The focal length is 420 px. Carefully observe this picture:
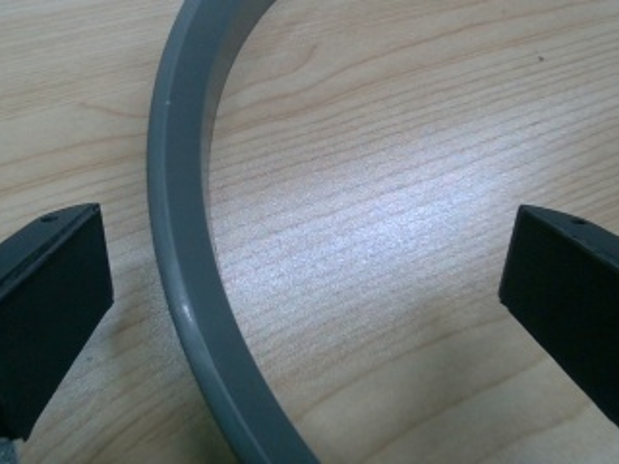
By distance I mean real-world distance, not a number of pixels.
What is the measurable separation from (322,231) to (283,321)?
27 millimetres

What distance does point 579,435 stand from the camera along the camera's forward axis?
0.108 meters

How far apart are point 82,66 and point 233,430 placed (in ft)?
0.380

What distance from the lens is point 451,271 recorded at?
0.388ft

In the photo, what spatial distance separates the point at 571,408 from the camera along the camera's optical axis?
110mm

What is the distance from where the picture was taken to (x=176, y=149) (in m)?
0.097

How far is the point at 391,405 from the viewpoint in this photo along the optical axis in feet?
0.341

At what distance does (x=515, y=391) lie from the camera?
109mm

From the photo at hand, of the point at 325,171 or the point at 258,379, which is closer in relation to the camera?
the point at 258,379

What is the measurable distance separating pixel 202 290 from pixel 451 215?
75 millimetres

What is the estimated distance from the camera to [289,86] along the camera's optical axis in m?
0.133

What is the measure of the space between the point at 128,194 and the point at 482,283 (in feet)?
0.331

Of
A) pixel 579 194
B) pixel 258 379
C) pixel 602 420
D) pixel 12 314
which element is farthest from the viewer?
pixel 579 194

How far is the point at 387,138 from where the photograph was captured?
130mm

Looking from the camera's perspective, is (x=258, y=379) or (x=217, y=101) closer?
(x=258, y=379)

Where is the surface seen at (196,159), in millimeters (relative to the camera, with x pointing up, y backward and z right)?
(17, -99, -27)

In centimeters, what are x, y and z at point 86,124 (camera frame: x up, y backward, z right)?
(3.2, -11.9, -6.6)

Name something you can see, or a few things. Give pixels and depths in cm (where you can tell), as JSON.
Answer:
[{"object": "table", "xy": [412, 194], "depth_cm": 12.5}, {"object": "ring", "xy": [184, 252]}]
